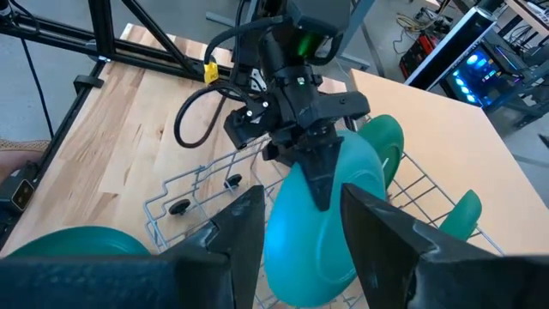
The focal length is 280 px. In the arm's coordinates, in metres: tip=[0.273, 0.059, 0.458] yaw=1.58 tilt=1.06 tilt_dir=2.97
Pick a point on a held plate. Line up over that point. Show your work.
Held plate: pixel (326, 215)
Going straight down, the gripper lands: below the image
Offset right in the image ≈ 0.101 m
Offset up in the image ≈ 0.083 m
Image right, in the arm's axes = (cos(yaw), sin(yaw)) = (cos(1.58), sin(1.58)) = (-0.009, 1.000)
Image up, in the arm's axes = (-sin(yaw), cos(yaw)) = (-1.000, -0.009)
Move = offset right * image right + offset up * image up = 0.101 * (-0.009, 1.000) + 0.083 * (-1.000, -0.009) = (-0.084, 0.100) m
Target = tip + move = (0.273, 0.059) + (-0.084, 0.100) = (0.189, 0.159) m
Length of the move = sqrt((-0.084)^2 + 0.100^2) = 0.131 m
Lined up before the move (within 0.02 m)? 0.131 >= 0.02, so no
